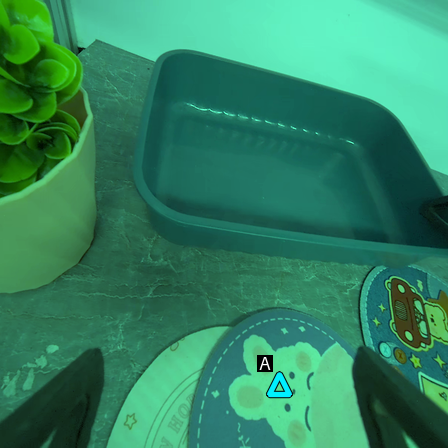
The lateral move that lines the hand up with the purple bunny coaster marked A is 2.0 inches right.
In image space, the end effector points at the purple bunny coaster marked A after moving down.
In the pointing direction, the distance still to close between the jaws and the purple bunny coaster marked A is 2.8 inches.
